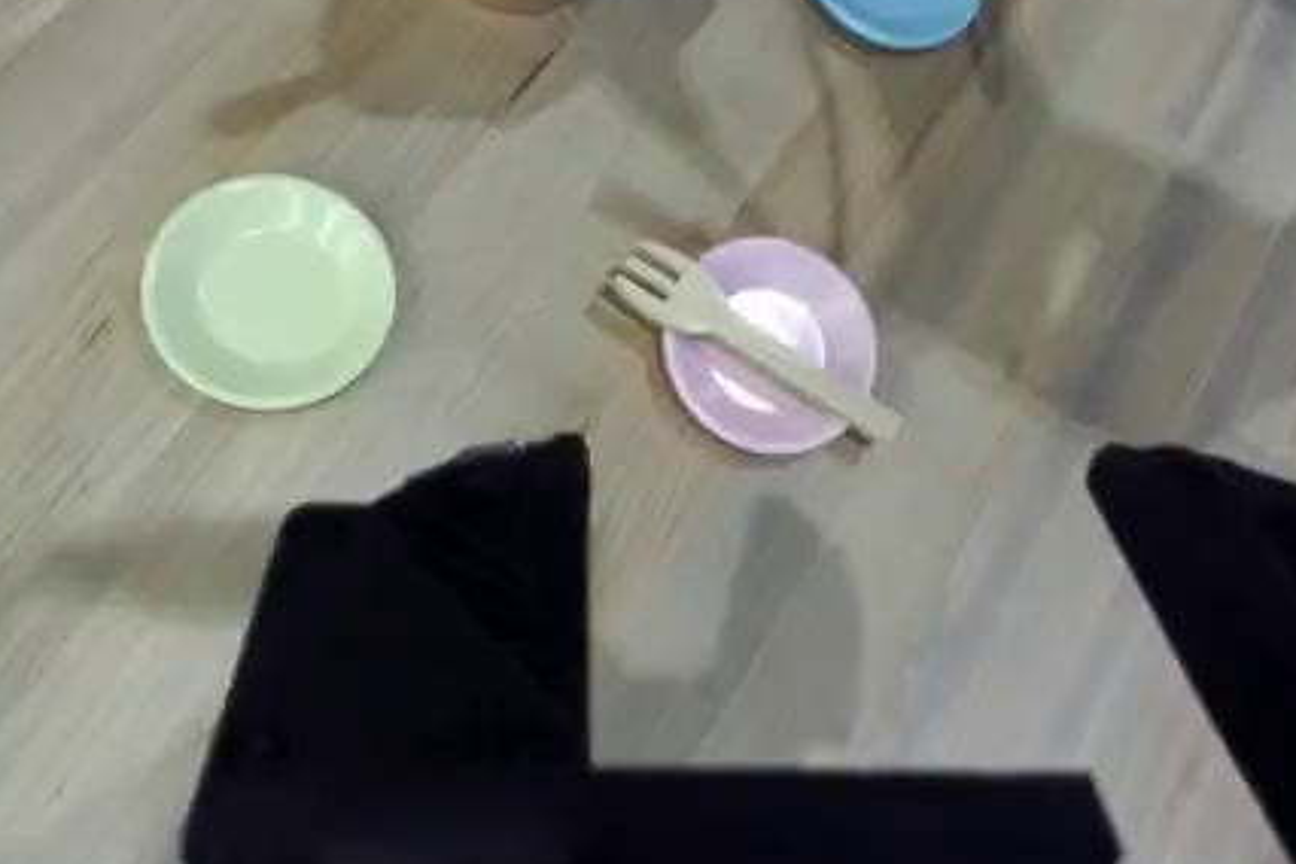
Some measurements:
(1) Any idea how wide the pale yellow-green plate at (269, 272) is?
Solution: Approximately 78 mm.
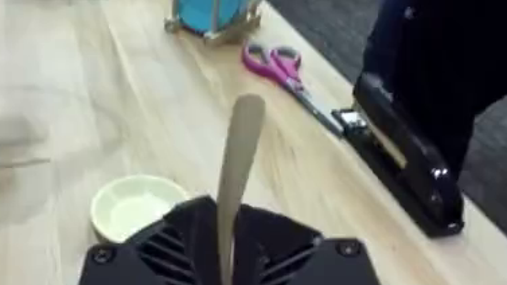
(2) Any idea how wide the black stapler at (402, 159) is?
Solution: Approximately 57 mm.
